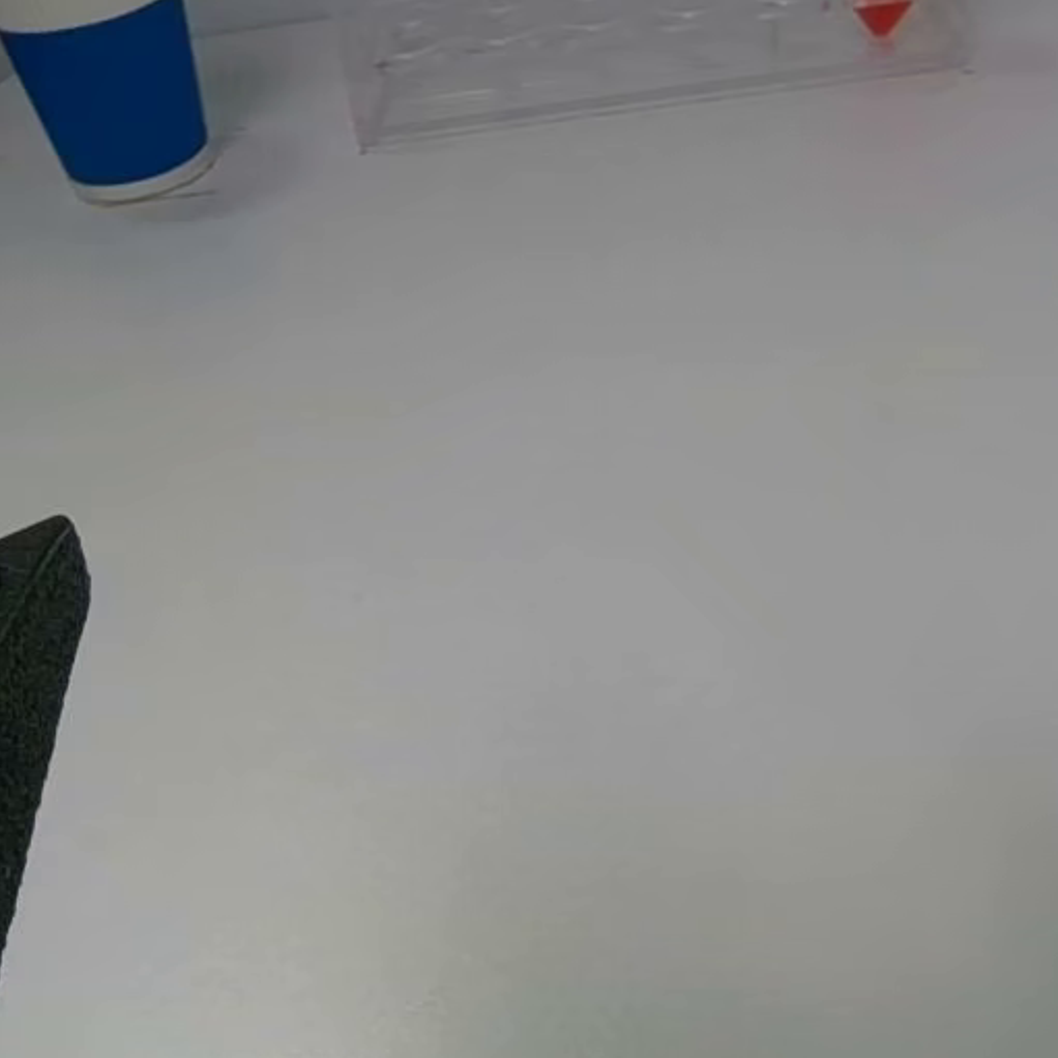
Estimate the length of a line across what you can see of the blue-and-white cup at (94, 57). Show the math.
Actual size ~ 6.4 cm
Edge pixels: (18, 71), (189, 40)
Apparent size = sqrt((189 - 18)**2 + (71 - 40)**2) = 174 px
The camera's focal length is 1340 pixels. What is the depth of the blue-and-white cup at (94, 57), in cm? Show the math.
Distance from the camera = focal length * actual size / apparent size = 1340 * 6.4 / 174 = 49.3 cm
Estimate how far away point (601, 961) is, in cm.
24.3
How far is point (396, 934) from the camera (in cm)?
25.3
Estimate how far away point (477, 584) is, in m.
0.33
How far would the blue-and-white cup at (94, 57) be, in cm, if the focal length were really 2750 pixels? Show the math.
Distance from the camera = focal length * actual size / apparent size = 2750 * 6.4 / 174 = 101.1 cm
